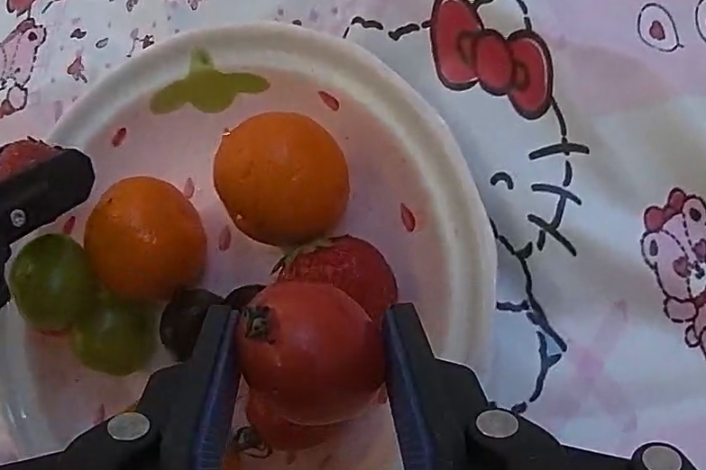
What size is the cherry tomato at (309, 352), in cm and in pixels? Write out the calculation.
Physical size ~ 2.6 cm
Endpoints: (267, 395), (358, 304)
Size in the image = sqrt((358 - 267)**2 + (395 - 304)**2) = 129 px
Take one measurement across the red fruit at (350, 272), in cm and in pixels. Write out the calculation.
Physical size ~ 3.0 cm
Endpoints: (303, 251), (397, 294)
Size in the image = sqrt((397 - 303)**2 + (294 - 251)**2) = 103 px
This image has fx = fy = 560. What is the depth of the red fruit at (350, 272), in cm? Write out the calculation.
Depth = focal length * physical size / size in the image = 560 * 3.0 / 103 = 16.3 cm
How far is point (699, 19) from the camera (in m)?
0.136
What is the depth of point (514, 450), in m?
0.066
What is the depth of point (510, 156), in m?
0.158
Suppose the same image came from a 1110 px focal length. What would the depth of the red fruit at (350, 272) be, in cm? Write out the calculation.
Depth = focal length * physical size / size in the image = 1110 * 3.0 / 103 = 32.3 cm
